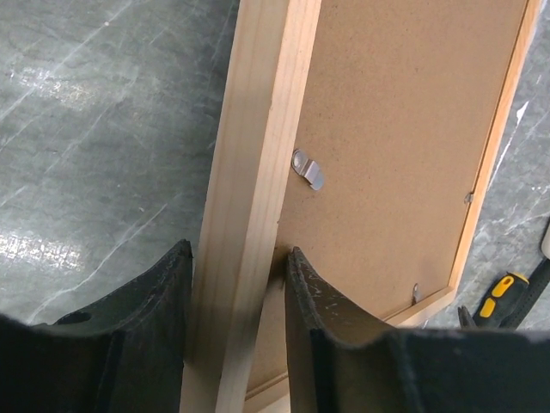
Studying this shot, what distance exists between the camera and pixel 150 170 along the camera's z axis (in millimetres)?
249

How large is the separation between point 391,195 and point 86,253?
0.658 feet

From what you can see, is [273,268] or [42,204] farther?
[42,204]

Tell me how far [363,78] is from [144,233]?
0.17 metres

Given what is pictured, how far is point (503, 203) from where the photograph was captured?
412 mm

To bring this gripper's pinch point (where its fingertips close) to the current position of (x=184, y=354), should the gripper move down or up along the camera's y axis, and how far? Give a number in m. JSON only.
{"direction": "down", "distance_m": 0.030}

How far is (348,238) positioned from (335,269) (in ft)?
0.06

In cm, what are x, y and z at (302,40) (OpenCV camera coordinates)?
(0.8, -5.1, 11.5)

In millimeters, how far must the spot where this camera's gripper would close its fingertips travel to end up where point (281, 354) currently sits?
52

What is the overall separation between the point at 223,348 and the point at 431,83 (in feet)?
0.65

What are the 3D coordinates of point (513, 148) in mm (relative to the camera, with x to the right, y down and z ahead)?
(250, -61, 400)

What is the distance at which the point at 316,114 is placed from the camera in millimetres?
152

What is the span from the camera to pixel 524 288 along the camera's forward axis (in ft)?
1.35

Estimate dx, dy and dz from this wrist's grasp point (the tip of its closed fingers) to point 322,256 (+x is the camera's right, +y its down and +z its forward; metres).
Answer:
(0.037, 0.006, 0.031)

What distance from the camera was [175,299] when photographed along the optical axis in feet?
0.34

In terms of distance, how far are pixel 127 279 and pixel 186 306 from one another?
160 millimetres

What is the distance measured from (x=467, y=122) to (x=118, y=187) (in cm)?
26.4

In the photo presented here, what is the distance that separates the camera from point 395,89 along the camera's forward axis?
0.20 m

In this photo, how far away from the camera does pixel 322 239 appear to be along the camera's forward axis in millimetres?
176

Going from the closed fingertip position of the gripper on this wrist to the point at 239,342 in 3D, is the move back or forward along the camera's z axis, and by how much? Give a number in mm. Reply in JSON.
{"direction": "back", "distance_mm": 27}

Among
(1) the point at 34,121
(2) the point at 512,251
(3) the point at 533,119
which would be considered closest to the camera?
(1) the point at 34,121

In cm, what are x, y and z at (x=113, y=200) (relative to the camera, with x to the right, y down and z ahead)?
(-10.8, -0.4, 24.3)

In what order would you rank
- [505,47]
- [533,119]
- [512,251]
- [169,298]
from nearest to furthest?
[169,298] < [505,47] < [533,119] < [512,251]

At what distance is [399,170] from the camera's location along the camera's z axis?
224 mm

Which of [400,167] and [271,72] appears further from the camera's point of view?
[400,167]

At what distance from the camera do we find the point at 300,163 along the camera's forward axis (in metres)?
0.15

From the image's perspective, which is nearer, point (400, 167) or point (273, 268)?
point (273, 268)
